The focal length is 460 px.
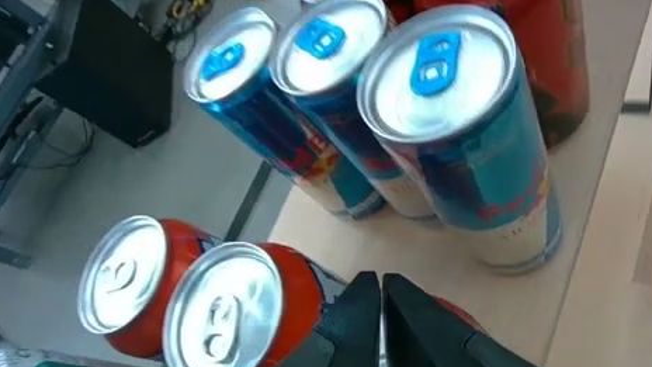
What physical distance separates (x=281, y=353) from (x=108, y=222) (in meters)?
2.390

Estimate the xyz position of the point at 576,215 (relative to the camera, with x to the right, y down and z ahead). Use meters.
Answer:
(0.130, 0.017, 0.230)

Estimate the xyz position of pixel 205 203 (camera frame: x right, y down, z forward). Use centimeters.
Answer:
(-51.2, 8.6, 195.6)

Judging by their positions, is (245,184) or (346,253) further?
(245,184)

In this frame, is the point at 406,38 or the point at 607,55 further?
the point at 607,55

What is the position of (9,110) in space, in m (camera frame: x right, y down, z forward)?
(-1.566, -0.359, 2.299)

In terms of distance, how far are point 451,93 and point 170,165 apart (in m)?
2.226

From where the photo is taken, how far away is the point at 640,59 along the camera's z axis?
1.308 feet

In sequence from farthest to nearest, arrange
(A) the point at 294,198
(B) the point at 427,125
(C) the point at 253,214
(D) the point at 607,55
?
1. (C) the point at 253,214
2. (A) the point at 294,198
3. (D) the point at 607,55
4. (B) the point at 427,125

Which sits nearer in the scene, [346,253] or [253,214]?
[346,253]

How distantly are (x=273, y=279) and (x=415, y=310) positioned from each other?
0.280 ft

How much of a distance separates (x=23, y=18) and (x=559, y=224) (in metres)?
2.873

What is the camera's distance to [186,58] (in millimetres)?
2601

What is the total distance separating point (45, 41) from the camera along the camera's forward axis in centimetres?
217.3

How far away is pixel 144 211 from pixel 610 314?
2.135m

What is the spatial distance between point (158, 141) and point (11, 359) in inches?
92.44

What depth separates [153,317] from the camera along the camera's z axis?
18.7cm

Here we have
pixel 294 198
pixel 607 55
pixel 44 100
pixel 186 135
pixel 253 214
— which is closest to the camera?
pixel 607 55

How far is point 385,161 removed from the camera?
206 millimetres

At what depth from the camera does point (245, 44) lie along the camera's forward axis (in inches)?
8.37

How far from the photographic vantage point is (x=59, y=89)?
81.32 inches

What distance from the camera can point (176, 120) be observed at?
2.381 m

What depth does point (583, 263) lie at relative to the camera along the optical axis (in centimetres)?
34.7
